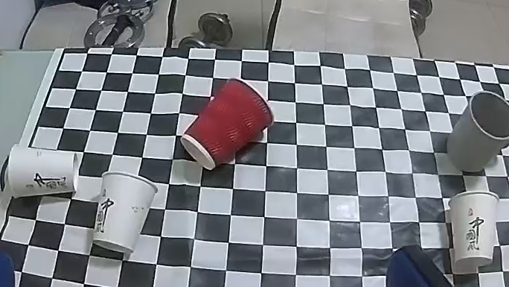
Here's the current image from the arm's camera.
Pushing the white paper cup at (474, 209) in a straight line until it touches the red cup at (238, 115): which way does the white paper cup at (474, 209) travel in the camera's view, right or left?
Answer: left
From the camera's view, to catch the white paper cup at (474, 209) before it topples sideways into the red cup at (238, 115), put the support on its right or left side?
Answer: left
